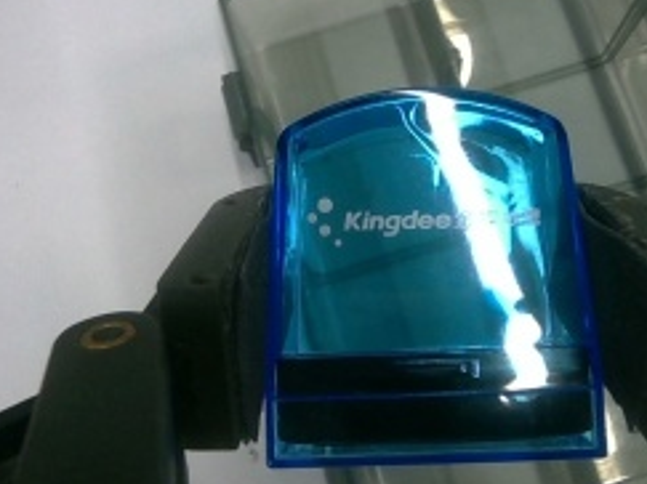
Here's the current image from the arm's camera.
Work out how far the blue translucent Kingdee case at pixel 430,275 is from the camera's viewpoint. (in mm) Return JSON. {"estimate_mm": 87}
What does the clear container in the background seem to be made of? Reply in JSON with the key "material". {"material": "plastic"}
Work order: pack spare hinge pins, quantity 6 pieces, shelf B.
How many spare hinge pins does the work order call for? 6 pieces
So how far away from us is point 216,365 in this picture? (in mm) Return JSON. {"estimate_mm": 76}
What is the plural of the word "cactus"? Cacti or cactuses
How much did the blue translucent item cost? The photo doesn't show its price, so I can't tell.
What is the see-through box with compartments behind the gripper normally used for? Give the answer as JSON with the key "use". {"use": "storing and sorting small items"}
